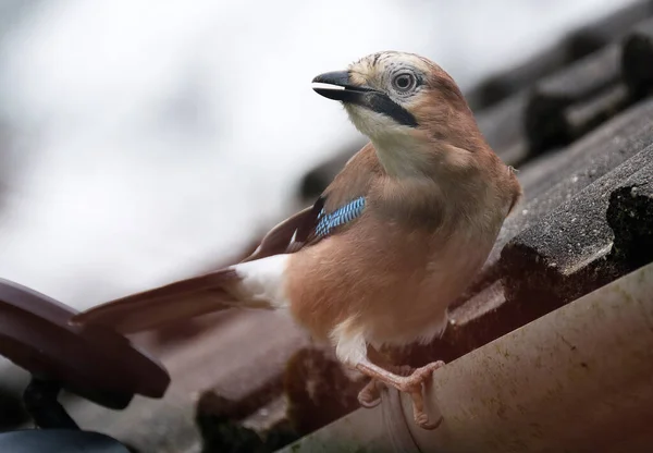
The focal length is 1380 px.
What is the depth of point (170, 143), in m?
0.92
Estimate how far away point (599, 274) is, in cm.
56.2
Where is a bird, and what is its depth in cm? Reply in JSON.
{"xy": [368, 231], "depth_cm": 61.5}
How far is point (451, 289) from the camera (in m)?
0.60
